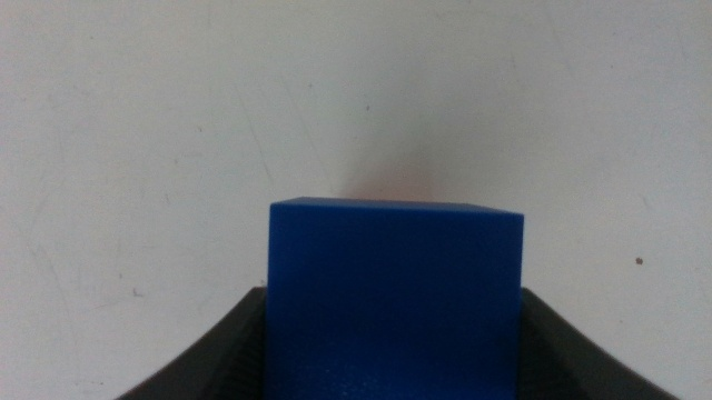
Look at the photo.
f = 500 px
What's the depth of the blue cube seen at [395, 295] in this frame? I'd estimate 10.3 cm.
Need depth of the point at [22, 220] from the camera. Around 23.8 cm.
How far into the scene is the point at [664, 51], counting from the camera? I'd say 24.5 cm.
